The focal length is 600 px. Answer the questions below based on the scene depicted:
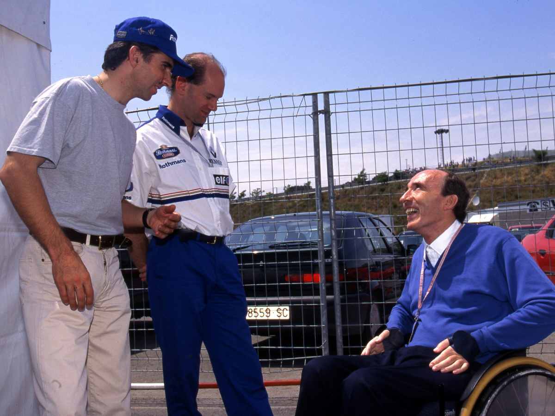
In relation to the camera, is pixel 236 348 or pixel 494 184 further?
pixel 494 184

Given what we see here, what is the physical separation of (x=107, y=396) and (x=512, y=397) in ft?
5.53

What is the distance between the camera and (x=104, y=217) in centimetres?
251

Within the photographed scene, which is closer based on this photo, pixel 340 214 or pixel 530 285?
pixel 530 285

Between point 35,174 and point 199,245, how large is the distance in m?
0.90

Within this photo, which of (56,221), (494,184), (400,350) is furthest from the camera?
(494,184)

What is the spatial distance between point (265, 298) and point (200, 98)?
262 centimetres

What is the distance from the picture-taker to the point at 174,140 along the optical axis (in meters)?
3.00

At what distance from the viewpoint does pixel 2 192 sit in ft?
9.97

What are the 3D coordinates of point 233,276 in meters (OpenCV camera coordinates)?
(-0.22, 0.34, 3.00)

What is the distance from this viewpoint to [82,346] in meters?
2.35

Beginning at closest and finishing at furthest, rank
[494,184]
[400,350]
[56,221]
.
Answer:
[56,221], [400,350], [494,184]

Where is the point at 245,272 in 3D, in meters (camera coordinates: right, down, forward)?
(-0.28, 0.56, 5.23)

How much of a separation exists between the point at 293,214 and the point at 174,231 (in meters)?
2.07

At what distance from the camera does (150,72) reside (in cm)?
262

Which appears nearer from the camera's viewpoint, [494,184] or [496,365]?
[496,365]

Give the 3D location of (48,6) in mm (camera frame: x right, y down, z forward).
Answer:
(-1318, -1158, 3453)

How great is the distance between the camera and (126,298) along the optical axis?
2699mm

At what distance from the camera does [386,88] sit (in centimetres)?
458

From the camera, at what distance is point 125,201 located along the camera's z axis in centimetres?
292

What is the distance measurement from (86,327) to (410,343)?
1476 millimetres

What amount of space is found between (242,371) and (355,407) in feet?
2.48

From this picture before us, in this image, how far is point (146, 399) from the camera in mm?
4809
